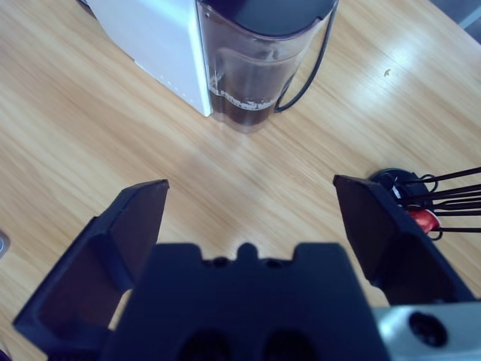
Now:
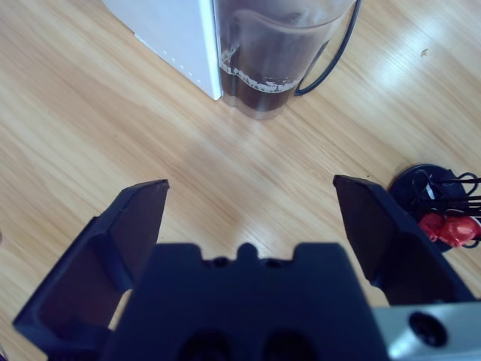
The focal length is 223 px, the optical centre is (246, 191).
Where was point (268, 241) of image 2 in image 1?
[258, 242]
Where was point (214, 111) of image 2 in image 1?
[205, 126]
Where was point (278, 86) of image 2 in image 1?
[258, 105]
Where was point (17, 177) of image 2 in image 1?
[27, 188]
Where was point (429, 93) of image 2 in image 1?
[392, 107]
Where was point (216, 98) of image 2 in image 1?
[206, 115]
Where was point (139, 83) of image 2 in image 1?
[139, 103]
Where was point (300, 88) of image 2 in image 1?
[279, 105]
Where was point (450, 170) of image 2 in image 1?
[414, 173]
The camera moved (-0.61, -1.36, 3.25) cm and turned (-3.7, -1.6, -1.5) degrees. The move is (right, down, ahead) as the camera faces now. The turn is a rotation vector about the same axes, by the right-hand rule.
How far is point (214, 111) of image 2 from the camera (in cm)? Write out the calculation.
Same point in image 1: (205, 126)
Lens distortion: small
Without the rotation = (205, 126) rotated by (3.7, 1.6, 1.5) degrees = (213, 109)
Disparity in y = 109 - 111 = -2 px, too small to triangulate
Depth ≈ 26.4 cm
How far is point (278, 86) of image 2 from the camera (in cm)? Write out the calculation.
Same point in image 1: (258, 105)
Lens distortion: small
Without the rotation = (258, 105) rotated by (3.7, 1.6, 1.5) degrees = (267, 88)
Disparity in x = 267 - 278 = -11 px
Pixels from centre = 267 - 246 = 21 px
Depth = (focal length × move right - pixels from centre × move ahead) / disparity = (223 × (-0.61) - 21 × 3.25) / (-11) = (-136.03 - 68.25) / (-11) = -204.28 / (-11) = 18.6 cm
